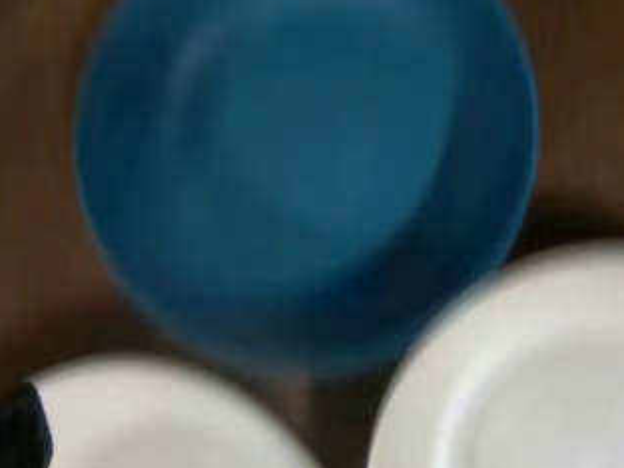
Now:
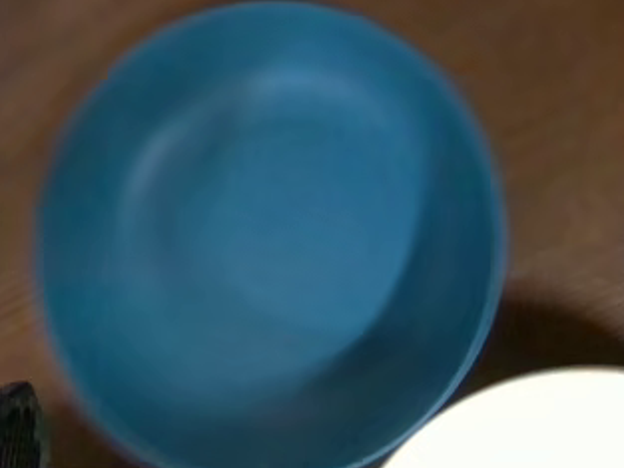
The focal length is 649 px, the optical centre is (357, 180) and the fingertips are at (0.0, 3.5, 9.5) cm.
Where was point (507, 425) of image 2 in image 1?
[533, 321]
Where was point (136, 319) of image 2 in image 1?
[176, 219]
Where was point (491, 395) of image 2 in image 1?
[521, 290]
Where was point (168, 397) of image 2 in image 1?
[207, 289]
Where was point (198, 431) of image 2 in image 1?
[237, 318]
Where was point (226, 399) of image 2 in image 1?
[262, 293]
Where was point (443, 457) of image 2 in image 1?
[472, 349]
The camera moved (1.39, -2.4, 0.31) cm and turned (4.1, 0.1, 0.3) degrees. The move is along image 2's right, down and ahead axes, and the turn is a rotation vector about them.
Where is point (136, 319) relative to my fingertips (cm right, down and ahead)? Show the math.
In image 1: (176, 219)
Lens distortion: small
Without the rotation = (176, 219) rotated by (-4.1, -0.1, -0.3) degrees = (174, 267)
Shift in y = 267 - 319 = -52 px
Pixels from centre = 267 - 180 = 87 px
Depth = (focal length * move down - pixels from centre * move ahead) / shift = (649 * (-2.4) - 87 * 0.31) / (-52) = (-1557.6 - 26.97) / (-52) = -1584.57 / (-52) = 30.5 cm
Right of the camera = (x - centre x) * depth / focal length = (136 - 357) * 30.5 / 649 = -10.4 cm
Down from the camera = (y - centre y) * depth / focal length = (319 - 180) * 30.5 / 649 = 6.5 cm
Offset = (right, down, depth) - fingertips = (-10.4, 6.5, 30.5) - (0.0, 3.5, 9.5) = (-10.4, 3.0, 21.0) cm
Would the fingertips close on that exact spot? no
